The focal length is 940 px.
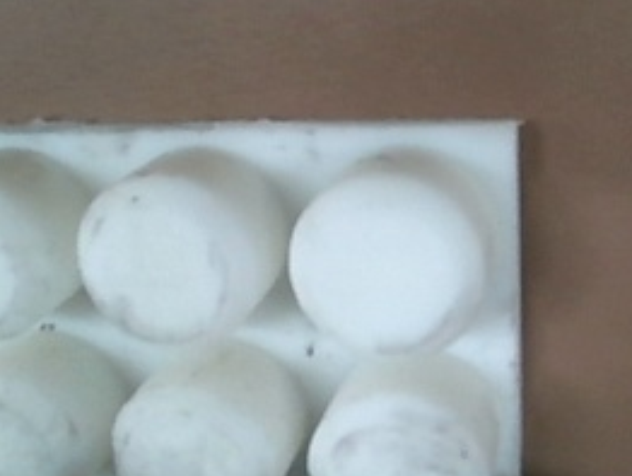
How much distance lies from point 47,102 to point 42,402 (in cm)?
4.7

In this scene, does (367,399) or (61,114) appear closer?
(367,399)

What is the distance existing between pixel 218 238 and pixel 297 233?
0.036 ft

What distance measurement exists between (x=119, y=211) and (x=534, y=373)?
0.225ft

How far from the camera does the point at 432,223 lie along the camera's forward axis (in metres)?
0.12

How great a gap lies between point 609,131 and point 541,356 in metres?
0.04

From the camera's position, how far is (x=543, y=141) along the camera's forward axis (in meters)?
0.13

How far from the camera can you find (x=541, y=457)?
15.1 centimetres

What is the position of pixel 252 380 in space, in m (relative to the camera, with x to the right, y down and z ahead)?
(-0.010, 0.022, 0.143)

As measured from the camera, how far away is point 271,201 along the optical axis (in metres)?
0.14

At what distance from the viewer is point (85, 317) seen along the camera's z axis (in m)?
0.15

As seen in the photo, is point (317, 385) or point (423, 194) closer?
point (423, 194)

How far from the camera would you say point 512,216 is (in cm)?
13.3

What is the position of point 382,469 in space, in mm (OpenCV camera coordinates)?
(10, 33, 132)

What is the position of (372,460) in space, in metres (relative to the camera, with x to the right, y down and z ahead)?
(0.008, 0.032, 0.132)

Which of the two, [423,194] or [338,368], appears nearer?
[423,194]

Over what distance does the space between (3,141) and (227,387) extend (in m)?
0.05

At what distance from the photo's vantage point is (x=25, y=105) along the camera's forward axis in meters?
0.15

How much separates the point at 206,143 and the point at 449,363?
1.94 inches

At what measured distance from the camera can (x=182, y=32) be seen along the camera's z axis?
5.64 inches

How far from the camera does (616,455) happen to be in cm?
14.8
